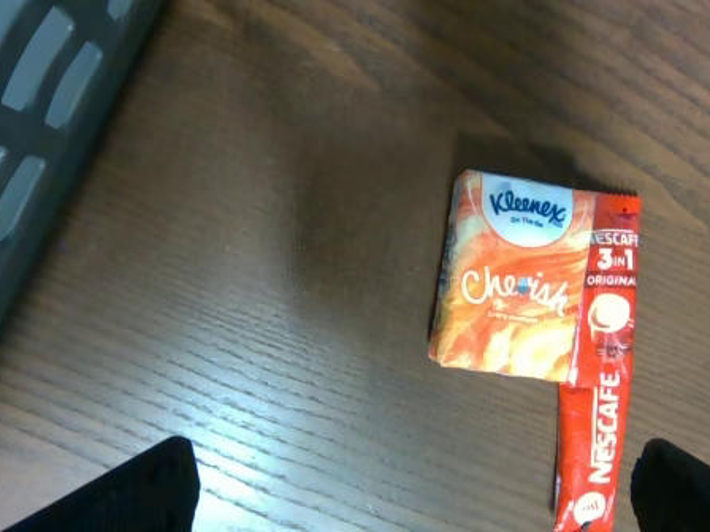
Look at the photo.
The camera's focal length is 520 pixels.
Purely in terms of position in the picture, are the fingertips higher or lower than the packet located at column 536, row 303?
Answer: lower
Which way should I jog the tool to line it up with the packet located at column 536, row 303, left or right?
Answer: right
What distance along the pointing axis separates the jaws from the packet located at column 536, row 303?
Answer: 3.9 inches
